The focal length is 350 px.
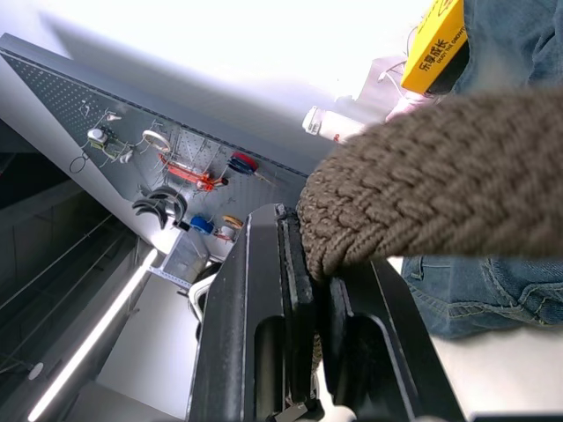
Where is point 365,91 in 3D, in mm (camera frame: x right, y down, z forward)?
(190, -273, 780)

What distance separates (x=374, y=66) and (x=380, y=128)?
30.24 inches

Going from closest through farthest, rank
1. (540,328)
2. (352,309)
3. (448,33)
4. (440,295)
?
(352,309) < (540,328) < (440,295) < (448,33)

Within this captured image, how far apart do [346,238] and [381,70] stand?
78.3cm

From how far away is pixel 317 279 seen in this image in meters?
0.065

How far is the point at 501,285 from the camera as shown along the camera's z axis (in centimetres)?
23.7

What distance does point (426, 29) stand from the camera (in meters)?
0.529

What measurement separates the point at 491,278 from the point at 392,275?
23.1 cm

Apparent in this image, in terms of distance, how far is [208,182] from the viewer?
1030 millimetres

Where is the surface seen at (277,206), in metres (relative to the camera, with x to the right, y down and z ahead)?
(-0.001, -0.001, 0.081)

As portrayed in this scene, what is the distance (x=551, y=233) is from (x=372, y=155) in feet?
0.106

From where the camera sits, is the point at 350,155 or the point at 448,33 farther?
the point at 448,33

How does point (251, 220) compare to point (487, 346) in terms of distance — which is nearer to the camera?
point (251, 220)

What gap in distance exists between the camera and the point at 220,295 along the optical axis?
0.062m

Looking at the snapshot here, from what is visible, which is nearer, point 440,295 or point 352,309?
point 352,309

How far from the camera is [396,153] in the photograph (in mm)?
61

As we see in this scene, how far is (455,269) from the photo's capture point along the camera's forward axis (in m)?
0.311

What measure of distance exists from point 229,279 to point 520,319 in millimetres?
238

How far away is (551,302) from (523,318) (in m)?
0.023

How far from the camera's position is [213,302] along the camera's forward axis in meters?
0.062

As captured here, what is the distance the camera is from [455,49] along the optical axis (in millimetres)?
468

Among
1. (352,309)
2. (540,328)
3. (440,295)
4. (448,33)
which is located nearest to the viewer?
(352,309)

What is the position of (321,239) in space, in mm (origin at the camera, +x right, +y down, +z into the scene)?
(7, 5, 66)
